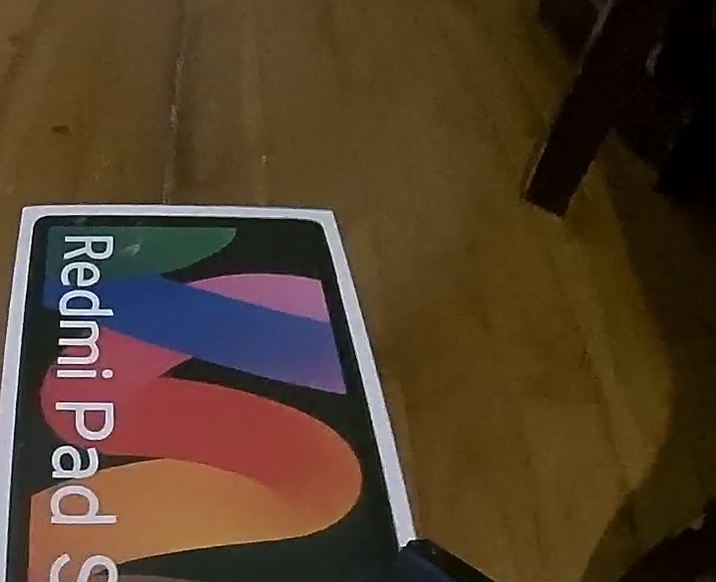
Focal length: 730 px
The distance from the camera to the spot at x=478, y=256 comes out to 19.7 in.
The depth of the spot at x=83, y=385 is 11.8 in.
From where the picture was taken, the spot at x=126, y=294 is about 13.4 in away.
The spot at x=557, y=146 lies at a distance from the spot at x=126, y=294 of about 13.3 in.
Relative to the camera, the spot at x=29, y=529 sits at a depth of 9.8 in.
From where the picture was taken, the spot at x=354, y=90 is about 24.2 in away.
